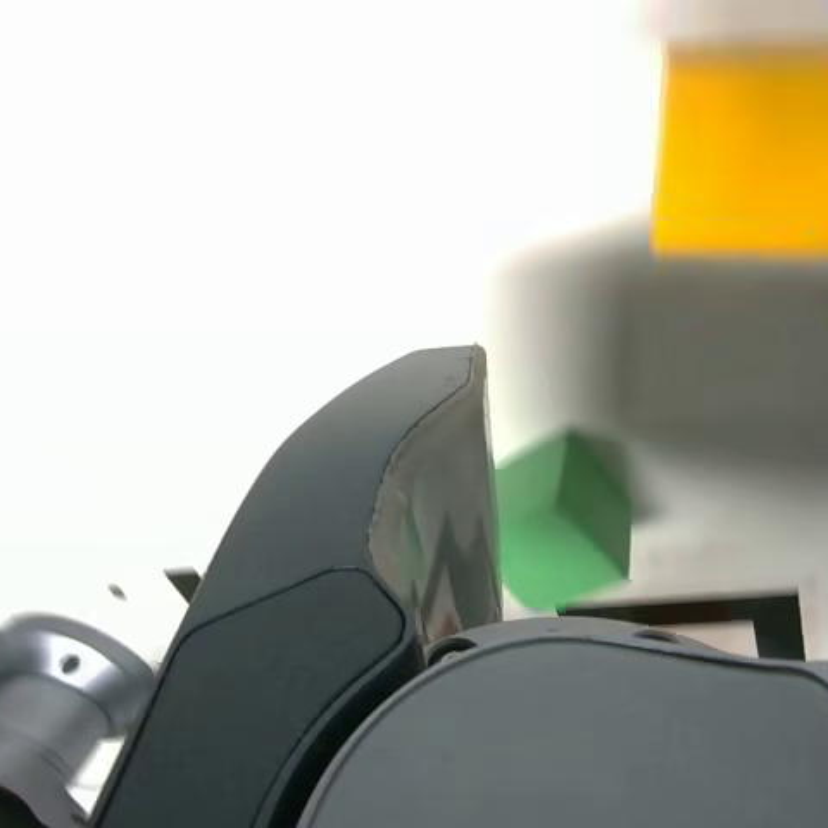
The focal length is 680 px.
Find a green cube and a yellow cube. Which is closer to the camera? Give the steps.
Green cube: at (564, 513), depth: about 20.7 cm
Yellow cube: at (765, 137), depth: about 13.8 cm
Comparison: 13.8 < 20.7
Closer to the camera: yellow cube
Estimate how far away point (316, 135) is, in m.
0.20
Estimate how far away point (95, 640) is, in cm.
37.6
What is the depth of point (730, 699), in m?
0.06
